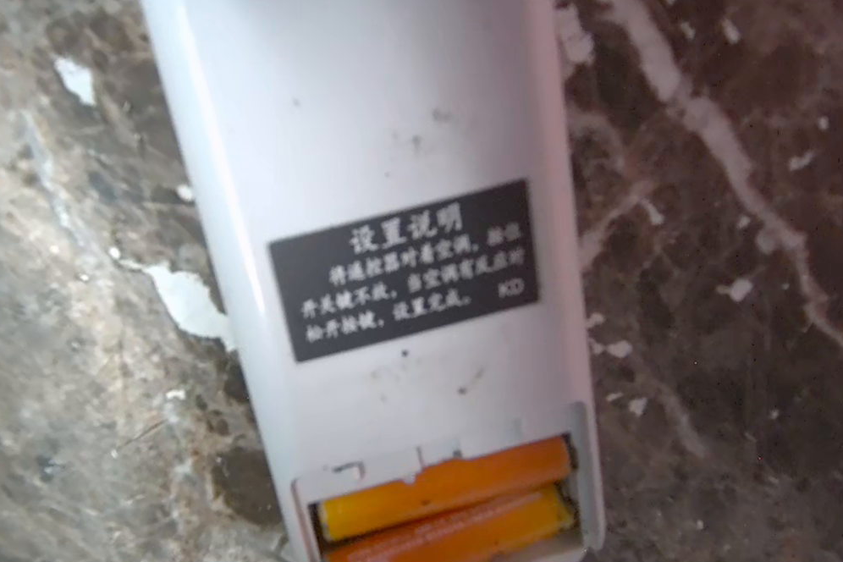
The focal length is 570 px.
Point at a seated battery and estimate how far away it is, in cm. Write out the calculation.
Position in the image: (461, 482)
Endpoints: (319, 521), (569, 453)
Size in the image = sqrt((569 - 319)^2 + (521 - 453)^2) = 259 px
Physical size ≈ 4.2 cm
Distance from the camera = focal length * physical size / size in the image = 570 * 4.2 / 259 = 9.2 cm
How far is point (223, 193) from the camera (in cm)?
7.7
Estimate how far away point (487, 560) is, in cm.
9.8
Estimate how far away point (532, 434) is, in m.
0.091
